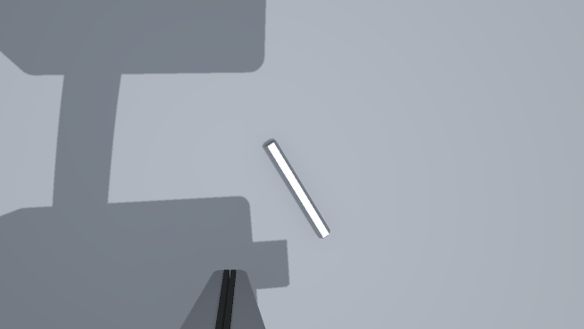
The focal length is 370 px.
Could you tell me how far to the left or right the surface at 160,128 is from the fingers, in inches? 1 in to the left
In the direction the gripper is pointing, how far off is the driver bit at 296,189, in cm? 3 cm
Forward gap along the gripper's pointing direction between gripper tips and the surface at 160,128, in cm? 3 cm
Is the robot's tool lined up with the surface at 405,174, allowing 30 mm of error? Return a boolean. false
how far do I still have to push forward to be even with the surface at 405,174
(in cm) 4 cm
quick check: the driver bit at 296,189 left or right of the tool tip right
